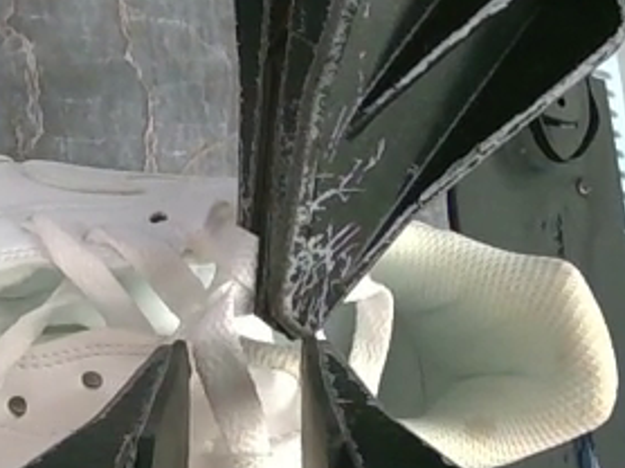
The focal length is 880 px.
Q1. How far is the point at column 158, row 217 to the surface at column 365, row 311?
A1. About 2.2in

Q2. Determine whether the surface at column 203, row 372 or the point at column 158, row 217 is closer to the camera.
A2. The surface at column 203, row 372

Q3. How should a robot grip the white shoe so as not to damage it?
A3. Gently, without crushing its collar

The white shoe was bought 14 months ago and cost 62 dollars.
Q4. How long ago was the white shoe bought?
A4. 14 months ago

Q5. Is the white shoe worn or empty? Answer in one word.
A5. Empty

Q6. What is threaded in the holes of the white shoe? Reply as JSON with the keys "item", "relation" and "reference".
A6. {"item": "white lace", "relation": "in", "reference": "white shoe"}

